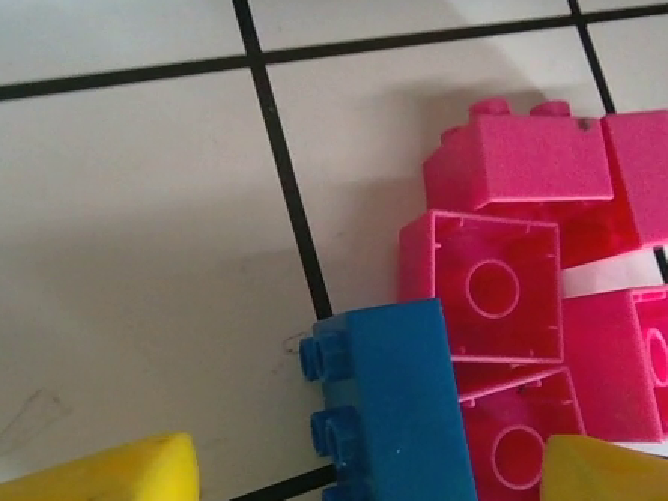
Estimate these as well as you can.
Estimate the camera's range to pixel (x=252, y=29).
The camera is 15.0 centimeters from pixel (x=252, y=29).

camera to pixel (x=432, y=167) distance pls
14.8 centimeters or so.

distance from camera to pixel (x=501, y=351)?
Approximately 12.6 centimeters.

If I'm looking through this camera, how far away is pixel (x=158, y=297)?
Around 13.3 centimeters.

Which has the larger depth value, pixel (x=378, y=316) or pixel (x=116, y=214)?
Looks like pixel (x=116, y=214).

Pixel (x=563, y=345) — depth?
Looks like 12.6 centimeters.

